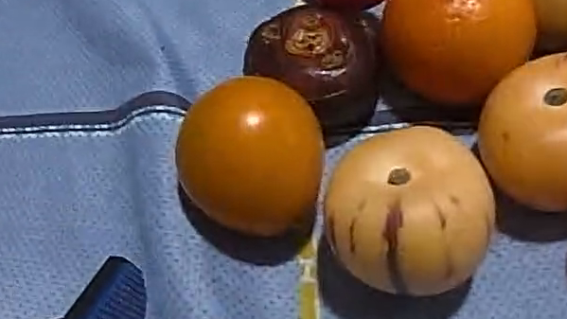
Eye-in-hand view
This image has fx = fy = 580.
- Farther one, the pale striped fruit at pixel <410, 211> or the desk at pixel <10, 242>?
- the desk
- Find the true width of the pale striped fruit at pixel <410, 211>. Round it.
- 4 cm
